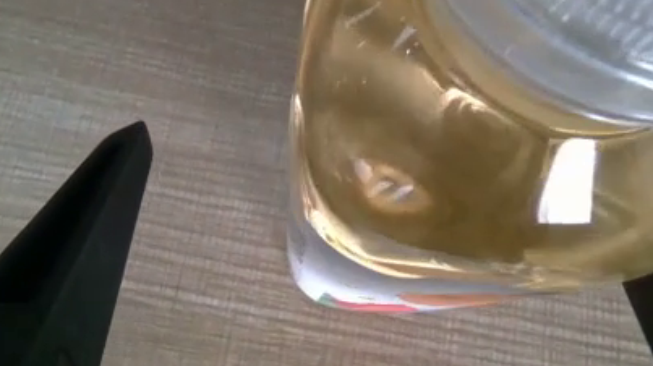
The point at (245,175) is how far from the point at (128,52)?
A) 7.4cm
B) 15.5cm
A) 7.4cm
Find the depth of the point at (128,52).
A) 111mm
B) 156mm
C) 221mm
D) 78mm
C) 221mm
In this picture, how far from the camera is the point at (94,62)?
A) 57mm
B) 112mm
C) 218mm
C) 218mm
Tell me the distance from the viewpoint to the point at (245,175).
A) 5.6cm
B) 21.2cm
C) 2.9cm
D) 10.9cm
B) 21.2cm
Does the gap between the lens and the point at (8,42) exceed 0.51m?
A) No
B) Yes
A) No
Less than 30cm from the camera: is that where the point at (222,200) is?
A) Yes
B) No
A) Yes
